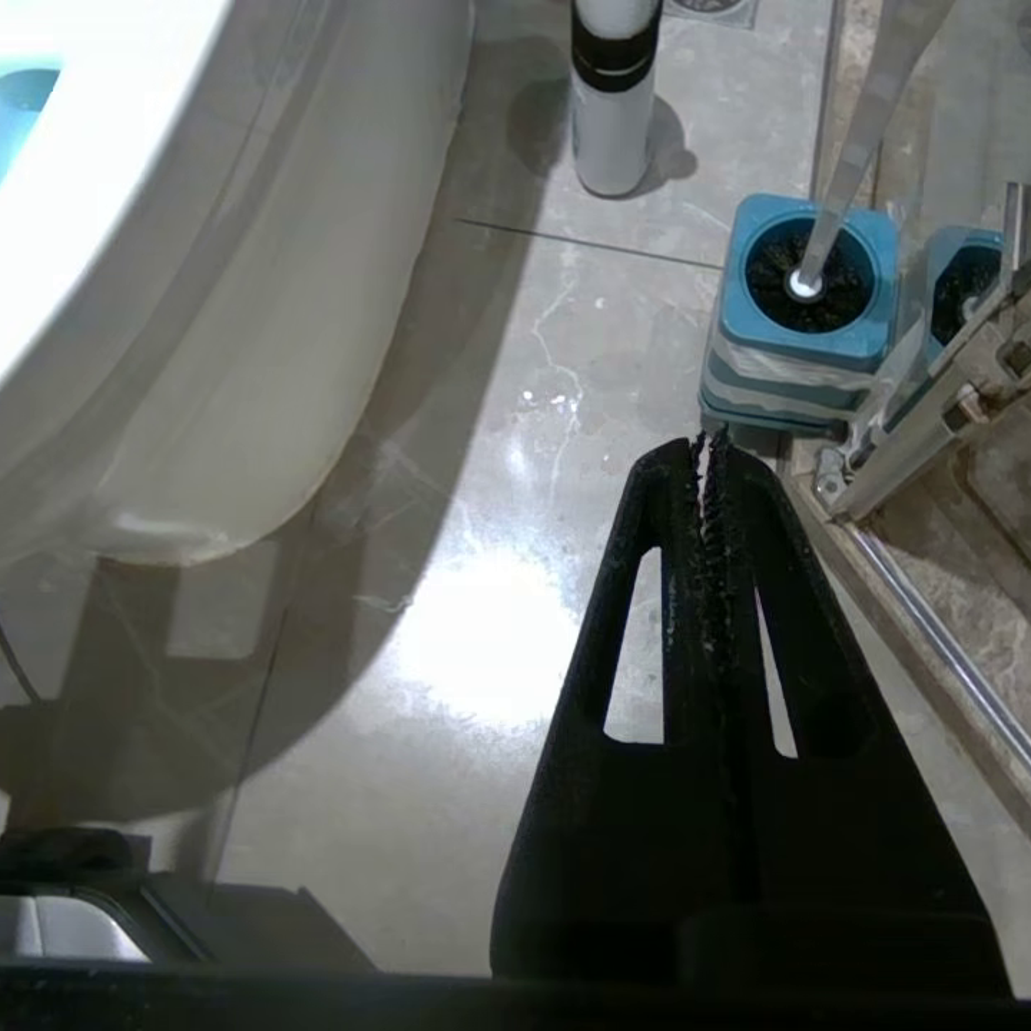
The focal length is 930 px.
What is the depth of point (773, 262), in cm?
57.1
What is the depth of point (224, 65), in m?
0.34
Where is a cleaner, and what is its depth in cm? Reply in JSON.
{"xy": [599, 45], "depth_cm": 59.7}
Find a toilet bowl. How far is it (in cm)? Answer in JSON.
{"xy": [59, 212], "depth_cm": 30.4}
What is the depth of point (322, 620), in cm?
66.2
